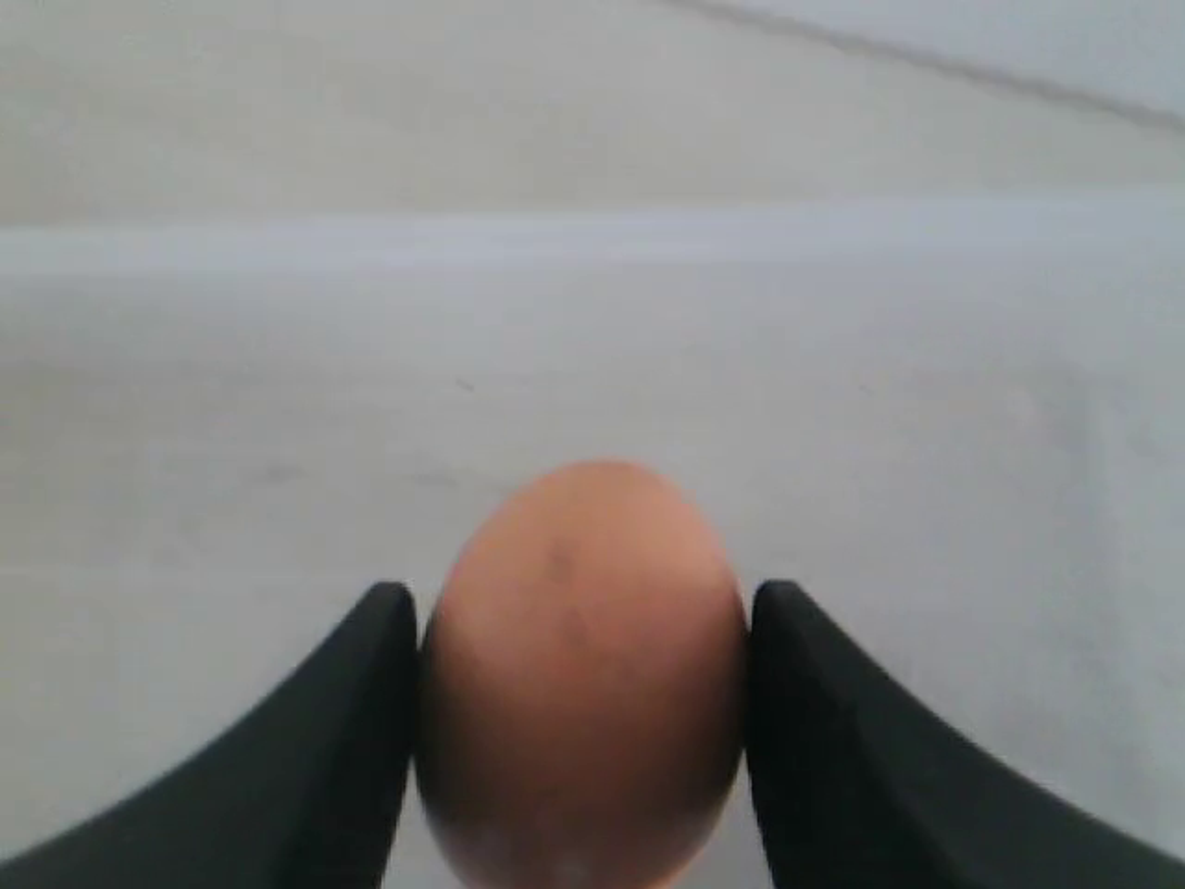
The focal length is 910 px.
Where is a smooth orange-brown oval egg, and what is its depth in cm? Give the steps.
Pixel: (578, 754)
Edges: (425, 669), (743, 684)
Size in the image = sqrt((743 - 425)^2 + (684 - 669)^2) = 318 px
True size ≈ 3.7 cm
Distance = focal length * true size / size in the image = 910 * 3.7 / 318 = 10.6 cm
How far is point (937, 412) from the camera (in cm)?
17.0
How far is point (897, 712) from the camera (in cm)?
8.5
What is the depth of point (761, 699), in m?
0.108
